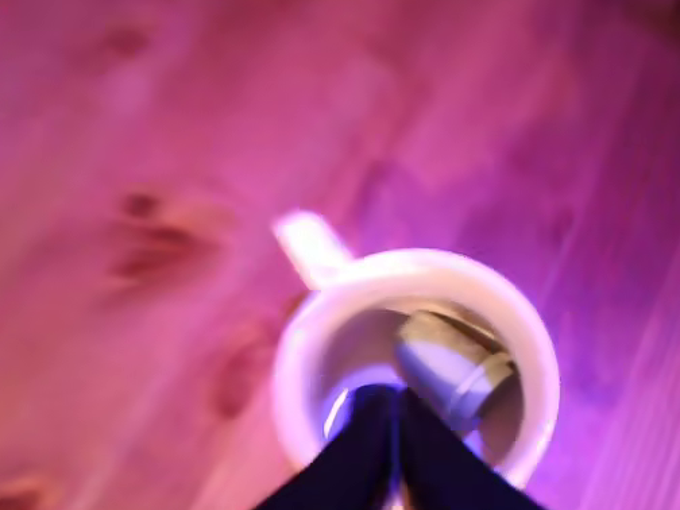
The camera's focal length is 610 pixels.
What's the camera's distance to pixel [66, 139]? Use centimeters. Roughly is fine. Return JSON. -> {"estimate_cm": 33}
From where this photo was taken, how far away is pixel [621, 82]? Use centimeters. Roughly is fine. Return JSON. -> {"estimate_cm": 31}
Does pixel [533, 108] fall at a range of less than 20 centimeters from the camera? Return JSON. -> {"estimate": false}
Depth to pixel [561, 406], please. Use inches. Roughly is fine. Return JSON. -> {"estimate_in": 10}
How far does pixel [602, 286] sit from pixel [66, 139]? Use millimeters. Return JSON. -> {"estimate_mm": 277}
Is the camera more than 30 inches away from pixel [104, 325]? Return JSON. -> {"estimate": false}
